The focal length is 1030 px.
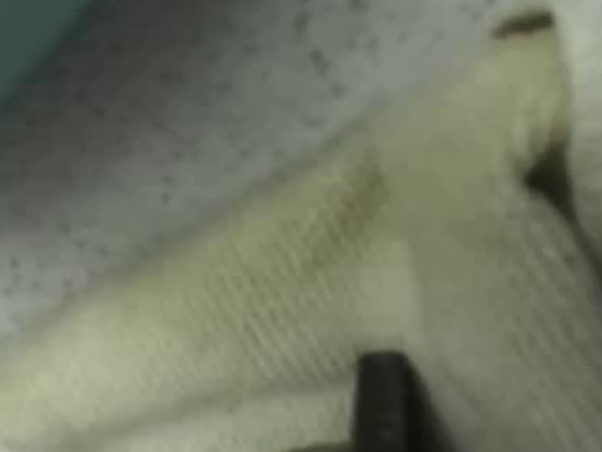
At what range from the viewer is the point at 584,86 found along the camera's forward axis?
114 mm

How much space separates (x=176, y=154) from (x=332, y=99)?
0.084 feet

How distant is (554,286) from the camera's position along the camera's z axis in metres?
0.12

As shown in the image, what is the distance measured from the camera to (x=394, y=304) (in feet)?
0.47

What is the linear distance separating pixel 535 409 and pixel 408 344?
0.02 metres

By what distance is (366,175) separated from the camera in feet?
0.47

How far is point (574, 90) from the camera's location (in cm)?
11.4

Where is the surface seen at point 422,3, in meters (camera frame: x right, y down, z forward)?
(0.017, -0.030, 0.139)

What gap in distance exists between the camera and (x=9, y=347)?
0.18 metres

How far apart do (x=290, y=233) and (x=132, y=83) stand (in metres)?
0.03

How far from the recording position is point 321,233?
145 millimetres

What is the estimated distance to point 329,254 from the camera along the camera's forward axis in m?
0.15

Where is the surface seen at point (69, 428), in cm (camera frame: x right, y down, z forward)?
(-3.7, 3.3, 17.0)

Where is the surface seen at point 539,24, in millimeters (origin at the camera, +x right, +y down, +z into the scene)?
(30, -25, 127)

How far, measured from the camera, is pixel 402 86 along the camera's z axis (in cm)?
14.5
